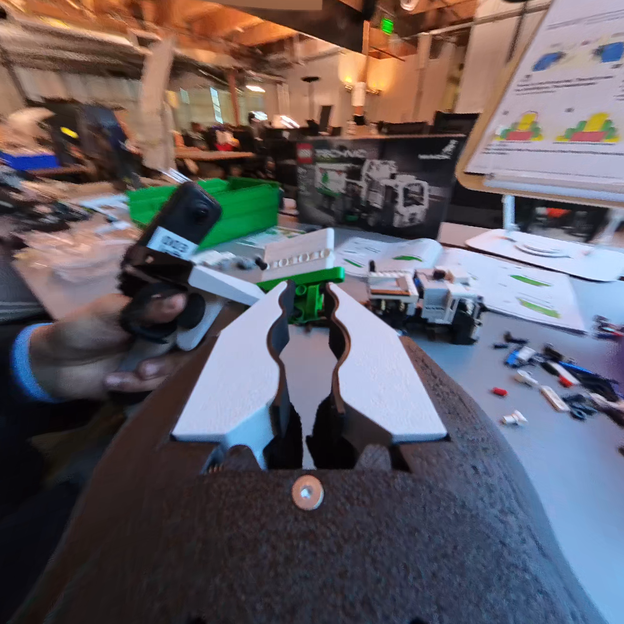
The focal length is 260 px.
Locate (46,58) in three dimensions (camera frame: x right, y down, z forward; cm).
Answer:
(-422.0, -402.9, 416.4)

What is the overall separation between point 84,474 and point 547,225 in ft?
12.830

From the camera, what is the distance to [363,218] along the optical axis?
0.629 m

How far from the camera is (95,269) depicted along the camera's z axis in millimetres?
465

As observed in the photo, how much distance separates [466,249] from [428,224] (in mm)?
95

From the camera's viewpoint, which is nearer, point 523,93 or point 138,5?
point 523,93

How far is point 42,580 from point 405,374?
85 millimetres

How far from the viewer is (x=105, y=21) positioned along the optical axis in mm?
4387

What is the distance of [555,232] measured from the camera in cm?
272.9

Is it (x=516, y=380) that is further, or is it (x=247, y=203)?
(x=247, y=203)

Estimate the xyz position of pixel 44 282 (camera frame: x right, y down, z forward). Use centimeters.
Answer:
(-46.1, -5.0, 45.1)

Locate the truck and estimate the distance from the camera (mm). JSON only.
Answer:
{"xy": [425, 300], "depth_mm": 278}

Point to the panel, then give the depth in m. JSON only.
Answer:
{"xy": [300, 260], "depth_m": 0.166}

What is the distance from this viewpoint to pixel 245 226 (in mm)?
622

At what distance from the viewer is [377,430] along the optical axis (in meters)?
0.065

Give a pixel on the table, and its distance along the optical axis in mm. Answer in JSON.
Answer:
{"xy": [552, 466], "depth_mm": 188}

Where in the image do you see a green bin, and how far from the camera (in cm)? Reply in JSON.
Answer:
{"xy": [236, 209], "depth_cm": 58.1}

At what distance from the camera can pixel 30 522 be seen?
16.5 centimetres

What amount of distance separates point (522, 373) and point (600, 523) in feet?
0.382

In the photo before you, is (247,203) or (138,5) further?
(138,5)

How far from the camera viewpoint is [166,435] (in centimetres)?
6.4
